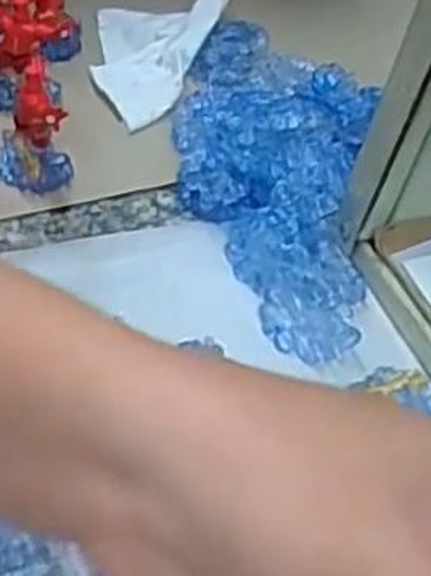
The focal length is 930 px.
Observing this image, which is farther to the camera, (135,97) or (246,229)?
(135,97)

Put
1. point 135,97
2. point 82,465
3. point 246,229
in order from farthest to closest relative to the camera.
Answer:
point 135,97 → point 246,229 → point 82,465

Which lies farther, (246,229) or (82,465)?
(246,229)

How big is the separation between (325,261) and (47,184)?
4.79 inches

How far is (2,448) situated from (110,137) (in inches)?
9.66

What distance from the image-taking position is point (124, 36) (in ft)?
1.53

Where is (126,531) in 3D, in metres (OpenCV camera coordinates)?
(-0.018, 0.047, 0.189)

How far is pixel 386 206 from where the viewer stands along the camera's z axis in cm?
38.2

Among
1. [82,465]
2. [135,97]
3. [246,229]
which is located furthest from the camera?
[135,97]

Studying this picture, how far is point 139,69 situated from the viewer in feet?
1.48

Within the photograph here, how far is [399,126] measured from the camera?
0.35 m

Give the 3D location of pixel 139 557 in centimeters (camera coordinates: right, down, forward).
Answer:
(-1.5, 5.2, 19.2)

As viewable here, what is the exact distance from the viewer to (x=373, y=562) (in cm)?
17.1

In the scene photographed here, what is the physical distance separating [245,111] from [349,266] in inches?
3.14

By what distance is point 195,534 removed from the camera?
0.18 m

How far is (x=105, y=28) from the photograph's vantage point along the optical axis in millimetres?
473

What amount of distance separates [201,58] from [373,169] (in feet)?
0.43

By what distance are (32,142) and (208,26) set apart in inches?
5.20

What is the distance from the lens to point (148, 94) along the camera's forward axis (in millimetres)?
438

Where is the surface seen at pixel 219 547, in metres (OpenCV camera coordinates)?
(0.000, 0.047, 0.180)

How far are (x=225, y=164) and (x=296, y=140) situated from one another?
32 millimetres

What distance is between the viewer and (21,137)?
0.40m
